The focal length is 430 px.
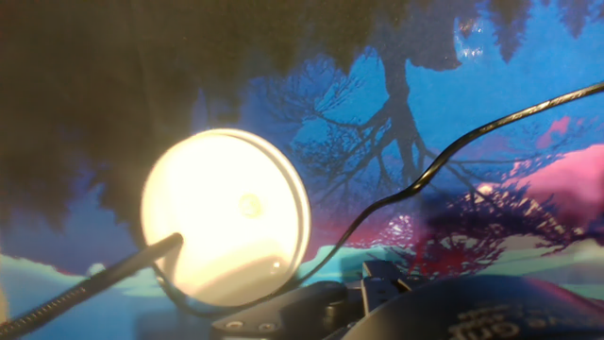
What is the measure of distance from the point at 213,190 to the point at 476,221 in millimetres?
191

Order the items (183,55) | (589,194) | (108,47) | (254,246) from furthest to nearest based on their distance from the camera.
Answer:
(108,47)
(183,55)
(254,246)
(589,194)

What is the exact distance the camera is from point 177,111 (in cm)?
36.0

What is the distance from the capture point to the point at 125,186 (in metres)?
0.386

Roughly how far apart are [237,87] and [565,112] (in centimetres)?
23.1

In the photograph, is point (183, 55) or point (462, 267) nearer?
point (462, 267)

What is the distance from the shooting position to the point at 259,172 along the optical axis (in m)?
0.316

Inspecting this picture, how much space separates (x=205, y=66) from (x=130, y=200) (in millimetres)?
141

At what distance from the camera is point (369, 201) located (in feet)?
1.038

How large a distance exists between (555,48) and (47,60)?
419 mm

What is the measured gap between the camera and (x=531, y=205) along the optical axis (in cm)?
28.2

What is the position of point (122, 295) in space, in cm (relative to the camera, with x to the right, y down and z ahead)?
(-17.4, 11.5, 40.0)

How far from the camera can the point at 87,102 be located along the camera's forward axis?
15.33 inches

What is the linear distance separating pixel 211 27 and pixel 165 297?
237 millimetres

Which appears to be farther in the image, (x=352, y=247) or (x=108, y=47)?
(x=108, y=47)

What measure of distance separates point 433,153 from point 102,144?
0.290 m

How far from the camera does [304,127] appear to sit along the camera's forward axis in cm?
32.6

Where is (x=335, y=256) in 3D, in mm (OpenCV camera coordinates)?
(21, 65, 330)

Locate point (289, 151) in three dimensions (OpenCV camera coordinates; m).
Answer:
(-0.015, -0.016, 0.332)

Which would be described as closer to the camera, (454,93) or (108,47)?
(454,93)

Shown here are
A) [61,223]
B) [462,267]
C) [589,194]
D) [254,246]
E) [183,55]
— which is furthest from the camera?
[61,223]

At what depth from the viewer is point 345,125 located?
0.315 metres

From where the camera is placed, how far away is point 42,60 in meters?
0.401
